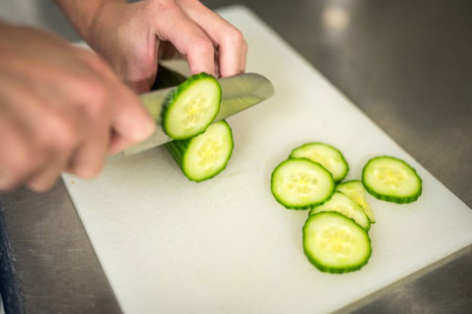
Between the cucumber slice located at (335,243) and the knife located at (229,106), the distance is 0.129 m.
As far as I can tell, the knife is 0.535 m from the camera.
The cucumber slice located at (335,243) appears at a camera distance of 0.482 m.
Depth comparison of point (324,99) and point (232,238): the farther is point (324,99).
